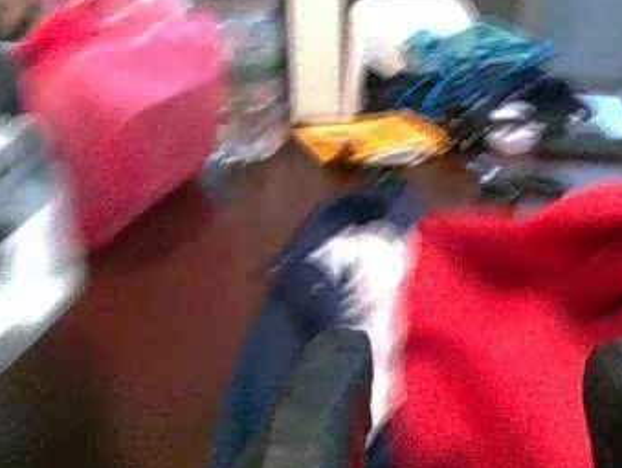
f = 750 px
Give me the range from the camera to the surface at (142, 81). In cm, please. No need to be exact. 48 cm.
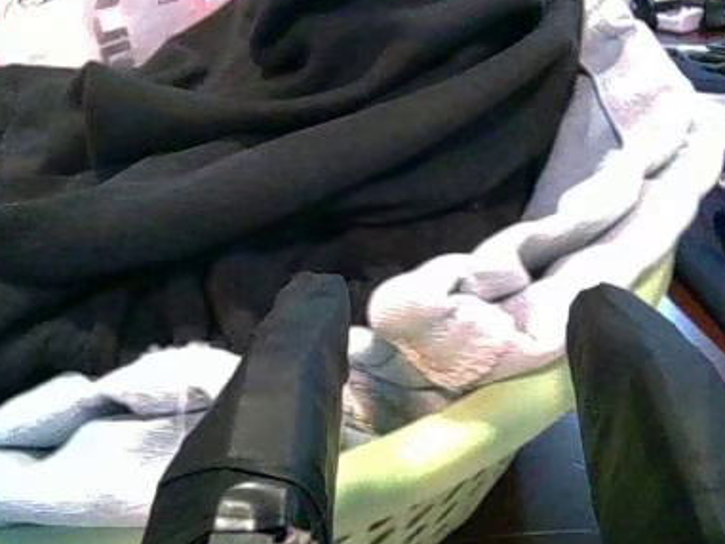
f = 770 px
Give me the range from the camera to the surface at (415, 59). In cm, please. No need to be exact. 22 cm.
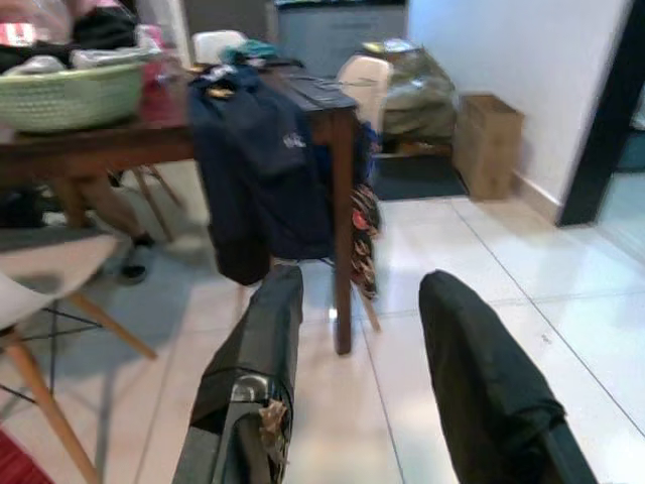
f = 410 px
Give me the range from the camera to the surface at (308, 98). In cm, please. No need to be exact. 83 cm.
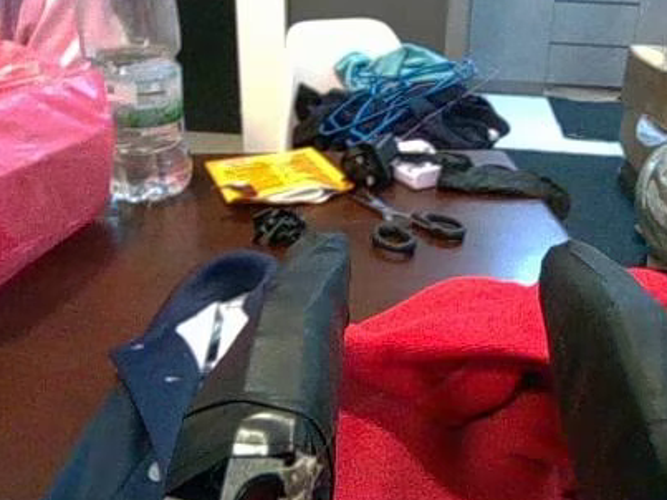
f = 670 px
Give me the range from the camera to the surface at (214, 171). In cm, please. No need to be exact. 66 cm.
